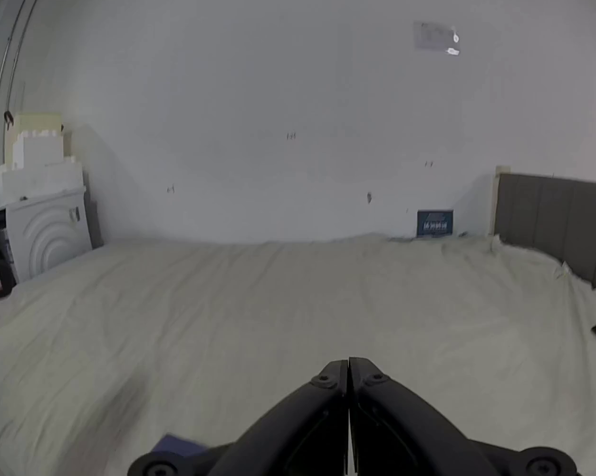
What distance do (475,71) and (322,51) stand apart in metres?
0.719

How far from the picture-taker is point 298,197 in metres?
1.205

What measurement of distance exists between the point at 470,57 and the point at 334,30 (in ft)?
2.128

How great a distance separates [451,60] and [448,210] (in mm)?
728

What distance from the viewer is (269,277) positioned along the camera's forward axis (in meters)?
0.767

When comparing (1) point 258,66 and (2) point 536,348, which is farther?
(1) point 258,66

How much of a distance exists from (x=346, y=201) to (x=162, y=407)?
3.395ft

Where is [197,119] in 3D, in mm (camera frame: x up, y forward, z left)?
(563, 1194, 508)

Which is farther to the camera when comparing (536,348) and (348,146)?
(348,146)

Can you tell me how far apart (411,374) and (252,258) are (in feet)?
2.326

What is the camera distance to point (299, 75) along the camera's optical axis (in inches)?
42.17

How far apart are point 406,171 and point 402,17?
76.1cm

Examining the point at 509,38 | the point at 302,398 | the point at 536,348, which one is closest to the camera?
the point at 302,398

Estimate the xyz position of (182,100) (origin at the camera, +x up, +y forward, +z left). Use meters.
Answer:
(0.673, 1.182, 0.604)

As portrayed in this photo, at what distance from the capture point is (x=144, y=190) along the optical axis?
4.367 ft

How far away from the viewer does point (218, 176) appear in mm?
1244

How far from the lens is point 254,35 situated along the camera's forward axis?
3.448 feet

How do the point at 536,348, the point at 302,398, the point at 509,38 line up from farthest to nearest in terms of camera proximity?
the point at 509,38 > the point at 536,348 > the point at 302,398

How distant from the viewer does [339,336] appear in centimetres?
47.0

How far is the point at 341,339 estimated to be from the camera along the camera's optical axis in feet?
1.508

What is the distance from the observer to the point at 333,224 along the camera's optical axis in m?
1.207

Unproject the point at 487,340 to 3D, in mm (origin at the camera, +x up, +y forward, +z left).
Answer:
(-186, 375, -329)
